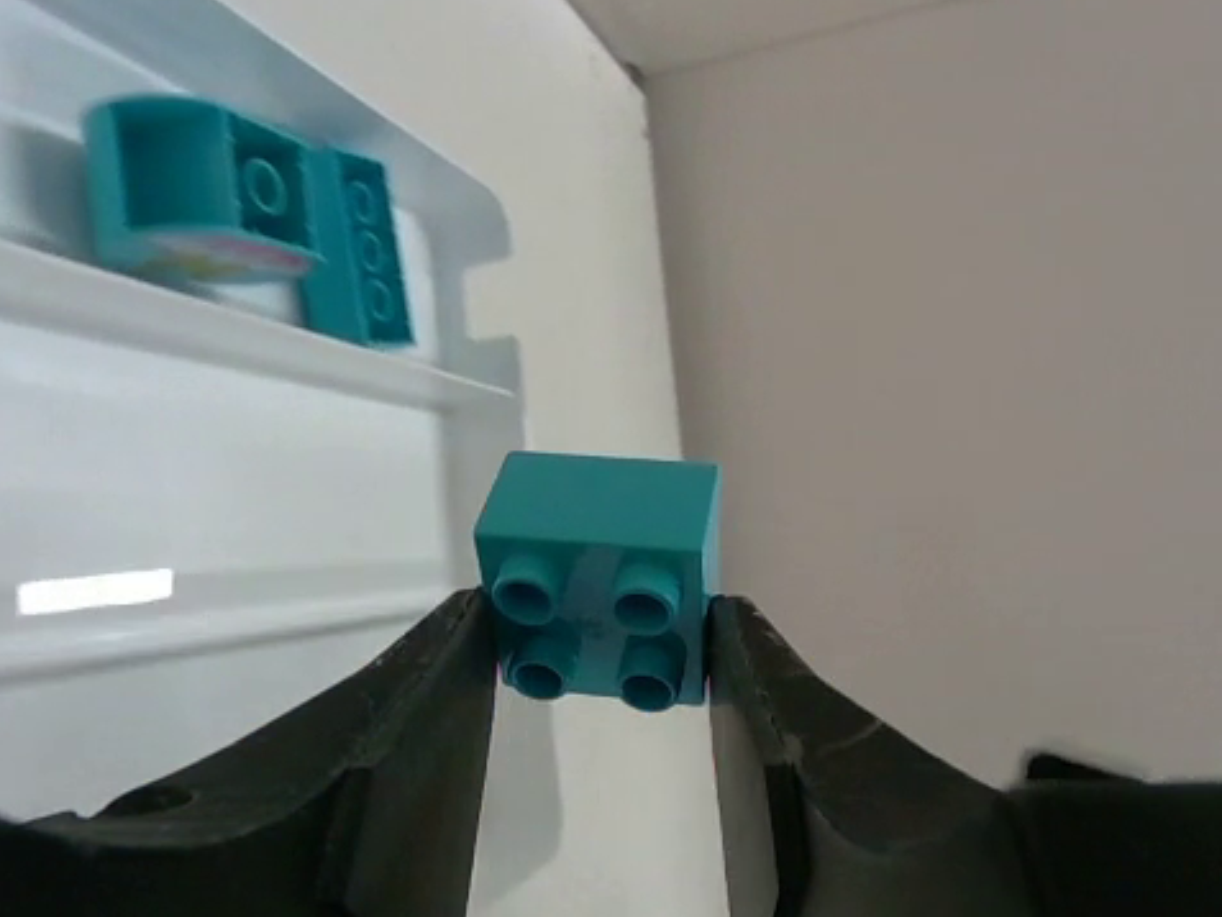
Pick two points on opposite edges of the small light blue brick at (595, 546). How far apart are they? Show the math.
Actual span: about 3.4 cm
Edges: (587, 691), (601, 459)
Span in pixels = sqrt((601 - 587)^2 + (691 - 459)^2) = 232 px
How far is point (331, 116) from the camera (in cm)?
31.4
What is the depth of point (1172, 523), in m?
0.675
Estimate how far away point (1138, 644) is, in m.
0.682
